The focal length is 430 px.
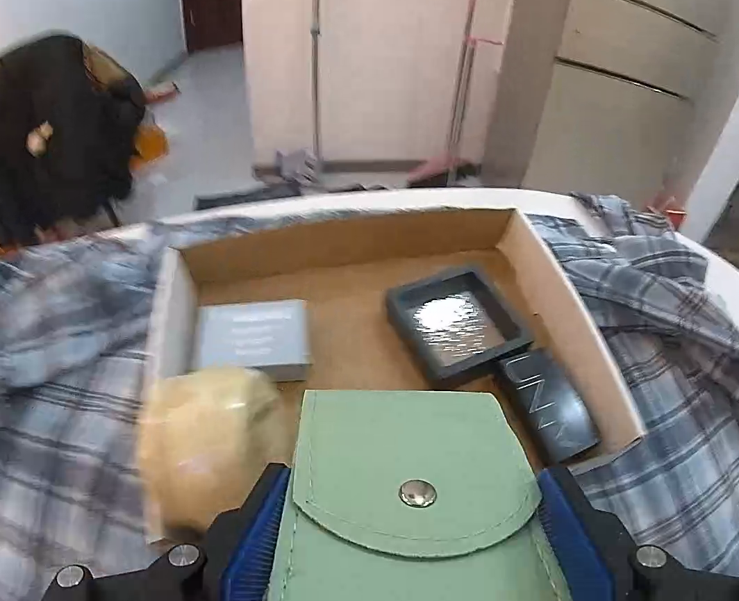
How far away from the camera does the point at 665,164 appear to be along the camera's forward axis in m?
1.16

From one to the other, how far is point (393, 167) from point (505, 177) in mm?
500

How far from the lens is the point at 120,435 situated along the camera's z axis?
0.707 feet

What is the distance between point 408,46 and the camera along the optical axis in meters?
1.34

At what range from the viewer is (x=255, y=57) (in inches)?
53.24

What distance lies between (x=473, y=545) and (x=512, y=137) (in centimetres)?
146.1

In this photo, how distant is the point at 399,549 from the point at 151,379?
15.9cm

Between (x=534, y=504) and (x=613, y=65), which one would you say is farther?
(x=613, y=65)

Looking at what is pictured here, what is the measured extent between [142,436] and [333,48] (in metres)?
1.53

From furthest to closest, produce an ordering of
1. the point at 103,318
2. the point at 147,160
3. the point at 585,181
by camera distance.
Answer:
the point at 147,160, the point at 585,181, the point at 103,318

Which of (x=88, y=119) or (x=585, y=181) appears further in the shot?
(x=585, y=181)

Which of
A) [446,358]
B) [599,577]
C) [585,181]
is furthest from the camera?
[585,181]

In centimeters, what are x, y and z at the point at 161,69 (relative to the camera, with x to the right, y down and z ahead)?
(-182.3, -203.7, 298.1)

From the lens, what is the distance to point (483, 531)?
9.0cm

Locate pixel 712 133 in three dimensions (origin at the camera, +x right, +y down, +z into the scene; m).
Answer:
(1.241, -0.694, 1.126)

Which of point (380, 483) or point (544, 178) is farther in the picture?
point (544, 178)

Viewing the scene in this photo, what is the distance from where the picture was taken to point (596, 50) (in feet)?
2.99

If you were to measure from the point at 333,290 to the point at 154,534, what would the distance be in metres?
0.19

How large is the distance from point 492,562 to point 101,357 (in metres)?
0.28

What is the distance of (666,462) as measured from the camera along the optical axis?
0.672ft

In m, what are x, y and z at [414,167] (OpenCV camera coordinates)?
(0.175, -0.560, 1.719)

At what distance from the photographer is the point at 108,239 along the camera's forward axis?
1.039ft

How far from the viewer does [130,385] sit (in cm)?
24.0
